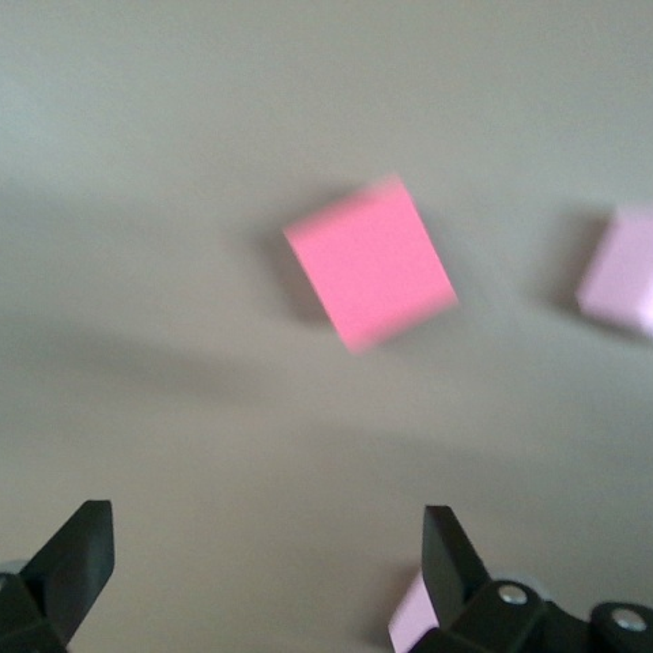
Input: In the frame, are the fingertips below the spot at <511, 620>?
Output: no
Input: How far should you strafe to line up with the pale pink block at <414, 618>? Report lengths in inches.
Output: 3 inches to the right
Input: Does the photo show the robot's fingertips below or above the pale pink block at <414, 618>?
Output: above
